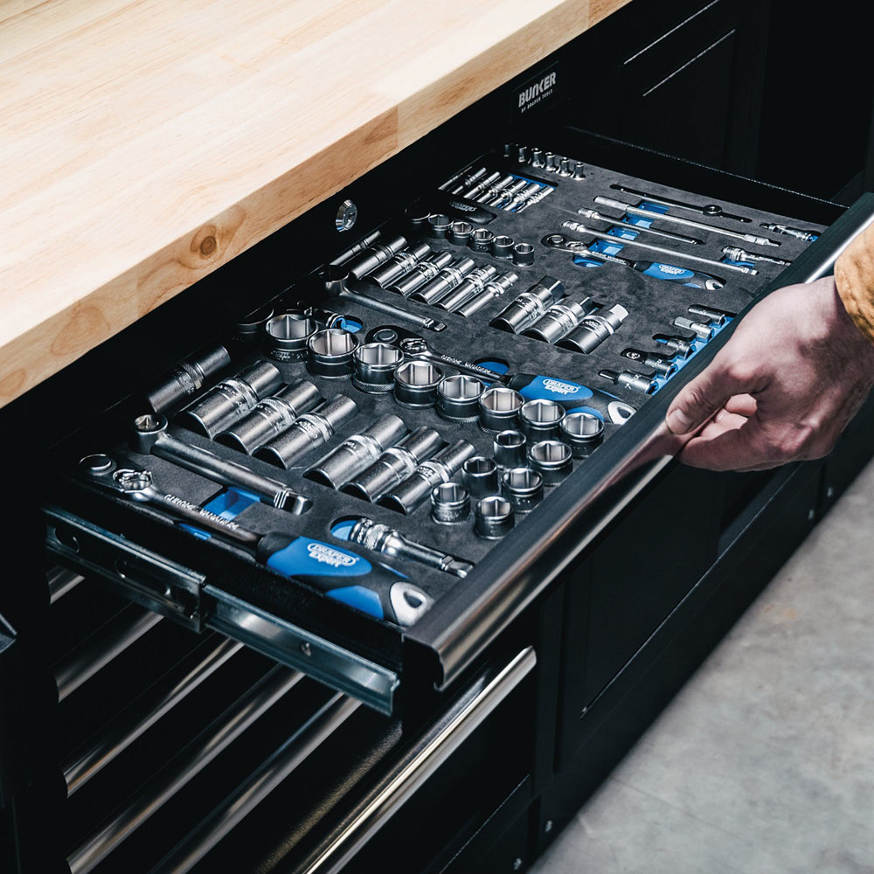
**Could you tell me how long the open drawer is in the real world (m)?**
0.53

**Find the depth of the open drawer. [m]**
1.35

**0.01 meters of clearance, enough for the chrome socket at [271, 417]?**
no

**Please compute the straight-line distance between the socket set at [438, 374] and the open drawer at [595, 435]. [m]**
0.12

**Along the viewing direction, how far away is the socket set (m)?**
1.42

